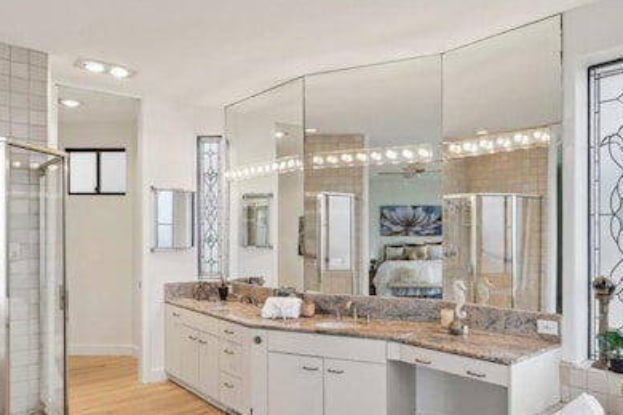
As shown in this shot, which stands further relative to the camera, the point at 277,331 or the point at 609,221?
the point at 277,331

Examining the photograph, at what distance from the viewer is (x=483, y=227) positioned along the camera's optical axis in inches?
124

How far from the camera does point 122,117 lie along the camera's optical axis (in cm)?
588

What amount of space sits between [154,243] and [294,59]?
2.29m

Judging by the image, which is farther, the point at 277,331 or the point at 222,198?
the point at 222,198

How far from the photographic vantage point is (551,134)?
9.07ft

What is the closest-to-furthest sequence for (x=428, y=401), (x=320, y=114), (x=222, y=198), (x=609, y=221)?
(x=609, y=221) → (x=428, y=401) → (x=320, y=114) → (x=222, y=198)

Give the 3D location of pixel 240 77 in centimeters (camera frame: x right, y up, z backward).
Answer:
(-55, 104, -424)

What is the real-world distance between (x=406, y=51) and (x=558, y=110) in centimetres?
118

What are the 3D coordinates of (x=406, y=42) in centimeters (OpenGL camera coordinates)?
(64, 107, -330)

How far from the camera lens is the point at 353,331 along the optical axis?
3144mm

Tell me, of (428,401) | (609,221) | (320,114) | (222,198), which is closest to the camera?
(609,221)

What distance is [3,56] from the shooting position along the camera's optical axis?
358 centimetres

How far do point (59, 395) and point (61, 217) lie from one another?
1150mm

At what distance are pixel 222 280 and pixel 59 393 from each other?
198 centimetres

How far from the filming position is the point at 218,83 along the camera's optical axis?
4445mm

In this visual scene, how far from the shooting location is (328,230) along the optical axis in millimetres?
3934

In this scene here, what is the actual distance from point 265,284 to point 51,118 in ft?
7.04

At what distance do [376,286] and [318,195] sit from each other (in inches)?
34.9

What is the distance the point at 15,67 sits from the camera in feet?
11.9

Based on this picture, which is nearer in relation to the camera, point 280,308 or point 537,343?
point 537,343

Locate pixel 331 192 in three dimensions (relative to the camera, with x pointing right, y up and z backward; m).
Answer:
(0.17, 0.11, -3.94)

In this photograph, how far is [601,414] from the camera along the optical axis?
201 centimetres
